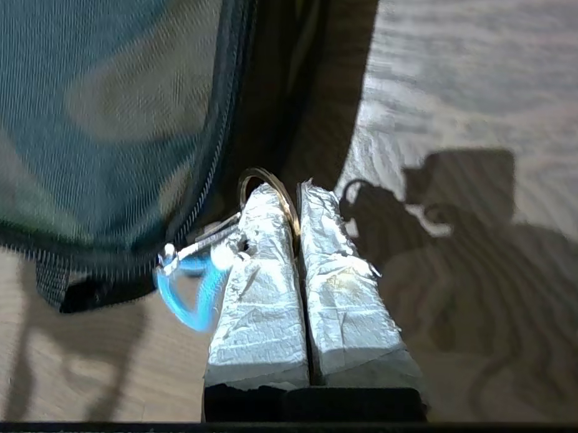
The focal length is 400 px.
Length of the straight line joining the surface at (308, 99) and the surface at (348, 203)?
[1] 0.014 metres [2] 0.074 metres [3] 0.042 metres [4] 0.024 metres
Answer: 2
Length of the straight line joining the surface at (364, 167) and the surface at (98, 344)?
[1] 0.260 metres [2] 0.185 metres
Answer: 1
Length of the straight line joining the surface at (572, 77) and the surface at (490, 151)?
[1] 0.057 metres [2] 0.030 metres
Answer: 1
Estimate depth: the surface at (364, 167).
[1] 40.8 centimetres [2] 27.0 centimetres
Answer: 2
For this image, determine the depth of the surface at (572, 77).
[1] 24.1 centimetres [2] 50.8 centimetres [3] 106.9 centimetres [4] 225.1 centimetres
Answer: 1
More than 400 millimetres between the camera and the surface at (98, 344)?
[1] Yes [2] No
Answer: 2
